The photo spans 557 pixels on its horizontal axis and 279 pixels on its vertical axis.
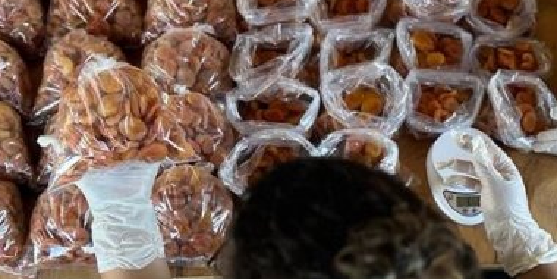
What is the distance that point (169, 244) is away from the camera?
1.22 metres

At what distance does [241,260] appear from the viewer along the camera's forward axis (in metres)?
0.70

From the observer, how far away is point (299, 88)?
4.50 feet

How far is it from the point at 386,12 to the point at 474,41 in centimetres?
16

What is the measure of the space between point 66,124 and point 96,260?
0.20 m

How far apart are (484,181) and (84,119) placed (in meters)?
0.56

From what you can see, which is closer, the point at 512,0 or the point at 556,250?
the point at 556,250

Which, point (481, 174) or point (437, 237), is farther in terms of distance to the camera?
point (481, 174)

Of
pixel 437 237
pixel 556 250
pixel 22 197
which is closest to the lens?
pixel 437 237

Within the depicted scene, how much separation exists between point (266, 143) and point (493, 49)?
0.42m

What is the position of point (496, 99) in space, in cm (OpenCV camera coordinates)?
(34, -6, 132)

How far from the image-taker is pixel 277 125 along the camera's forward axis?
52.2 inches

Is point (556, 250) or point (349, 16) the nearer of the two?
point (556, 250)

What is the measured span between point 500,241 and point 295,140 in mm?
339

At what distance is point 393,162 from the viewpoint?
1262 mm

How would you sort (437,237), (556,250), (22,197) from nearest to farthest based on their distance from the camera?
(437,237) < (556,250) < (22,197)

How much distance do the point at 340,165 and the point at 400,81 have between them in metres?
0.67

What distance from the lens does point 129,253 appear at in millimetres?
1150

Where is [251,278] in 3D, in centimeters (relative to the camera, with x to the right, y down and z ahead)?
(-2, 11, 69)

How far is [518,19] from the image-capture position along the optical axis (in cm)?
144

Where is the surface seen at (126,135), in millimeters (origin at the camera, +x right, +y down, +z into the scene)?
(-204, -6, 1211)

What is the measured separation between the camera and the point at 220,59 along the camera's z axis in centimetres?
139

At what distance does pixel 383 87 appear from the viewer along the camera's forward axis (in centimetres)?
138
